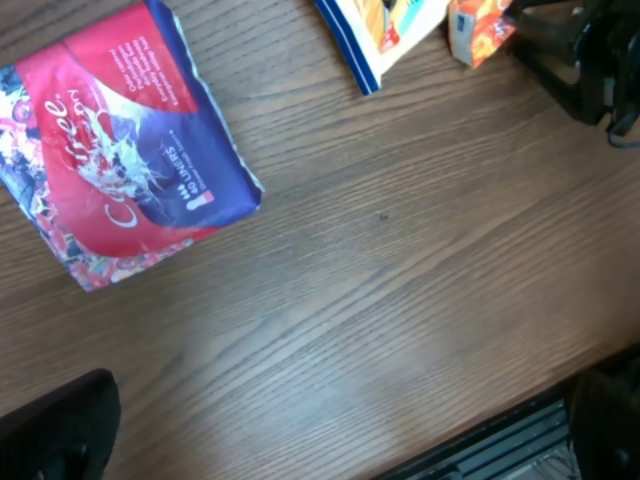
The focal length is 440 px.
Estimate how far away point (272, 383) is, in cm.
36.5
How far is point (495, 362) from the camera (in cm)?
42.2
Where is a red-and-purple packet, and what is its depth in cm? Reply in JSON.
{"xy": [110, 152], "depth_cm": 23.6}
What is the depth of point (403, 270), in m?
0.37
